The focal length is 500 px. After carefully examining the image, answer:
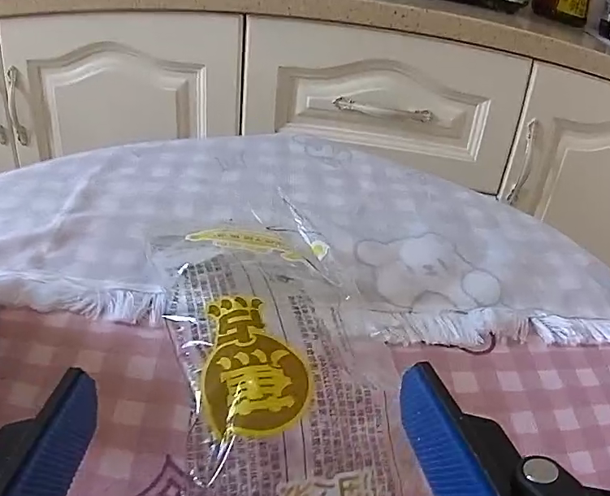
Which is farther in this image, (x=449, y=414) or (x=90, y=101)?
(x=90, y=101)

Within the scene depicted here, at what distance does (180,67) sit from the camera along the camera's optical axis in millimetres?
672

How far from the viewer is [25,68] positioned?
67.9cm

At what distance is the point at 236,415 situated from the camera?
0.501ft

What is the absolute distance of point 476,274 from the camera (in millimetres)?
280

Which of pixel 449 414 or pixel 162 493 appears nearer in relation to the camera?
pixel 449 414

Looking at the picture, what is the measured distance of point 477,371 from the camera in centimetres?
22.3

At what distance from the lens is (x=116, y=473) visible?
162 mm

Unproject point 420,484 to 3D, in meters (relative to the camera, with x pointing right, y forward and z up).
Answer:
(0.046, 0.174, -0.090)

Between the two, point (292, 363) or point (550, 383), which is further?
point (550, 383)

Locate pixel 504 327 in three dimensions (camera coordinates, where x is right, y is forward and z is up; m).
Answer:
(0.105, 0.246, -0.041)

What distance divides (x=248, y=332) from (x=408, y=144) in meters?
0.593

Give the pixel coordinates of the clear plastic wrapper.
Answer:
[279, 383]

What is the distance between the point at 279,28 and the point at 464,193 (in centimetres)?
39.8

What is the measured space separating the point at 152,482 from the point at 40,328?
0.099 metres

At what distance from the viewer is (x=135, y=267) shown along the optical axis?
10.06 inches

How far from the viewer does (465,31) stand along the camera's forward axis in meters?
0.609

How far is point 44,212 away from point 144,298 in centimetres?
10.9
